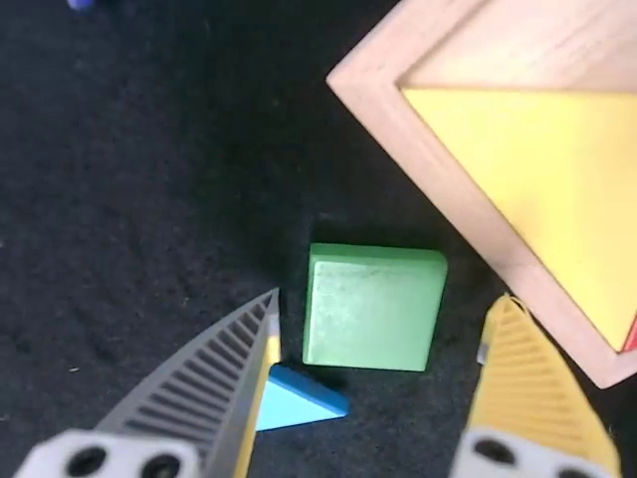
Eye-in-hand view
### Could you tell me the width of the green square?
0.035 metres.

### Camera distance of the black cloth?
0.113 metres.

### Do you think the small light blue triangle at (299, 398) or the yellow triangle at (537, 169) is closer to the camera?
The yellow triangle.

